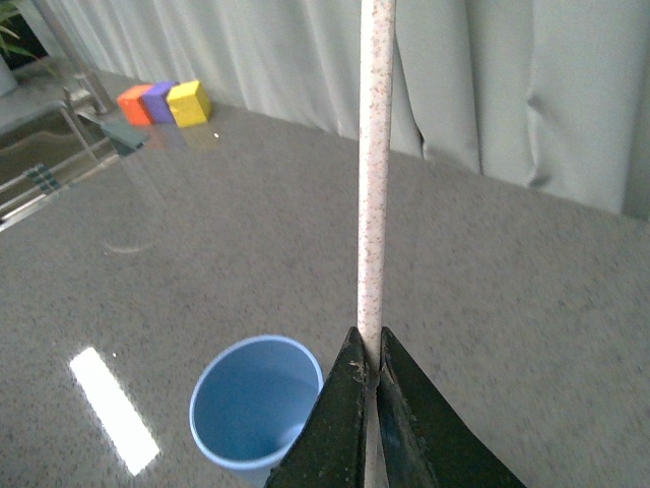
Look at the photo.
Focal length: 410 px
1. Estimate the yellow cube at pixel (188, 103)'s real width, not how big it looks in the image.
Roughly 76 mm.
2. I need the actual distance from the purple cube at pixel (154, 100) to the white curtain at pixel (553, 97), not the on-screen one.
They're about 744 mm apart.
